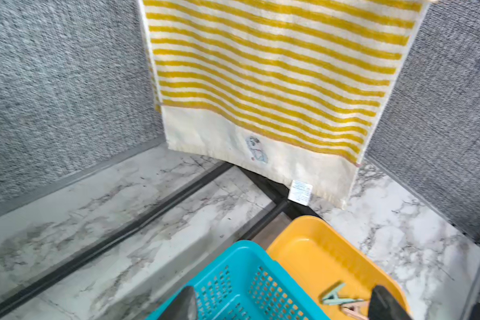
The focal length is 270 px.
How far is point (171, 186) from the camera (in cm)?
57.5
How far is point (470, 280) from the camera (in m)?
0.575
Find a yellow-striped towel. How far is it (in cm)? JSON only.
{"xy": [282, 17], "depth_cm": 29.5}
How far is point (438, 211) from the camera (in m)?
0.741
